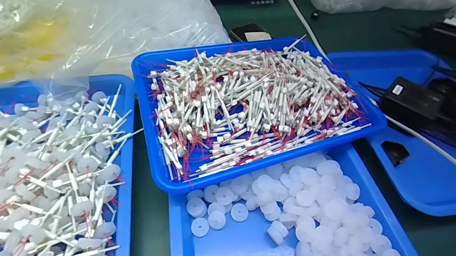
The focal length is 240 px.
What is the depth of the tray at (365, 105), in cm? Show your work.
Edges: (151, 177), (378, 108)
Physical size ≈ 36.4 cm
Size in pixels = √((378 − 151)² + (177 − 108)²) = 237 px
Depth = focal length × physical size / size in pixels = 240 × 36.4 / 237 = 36.9 cm
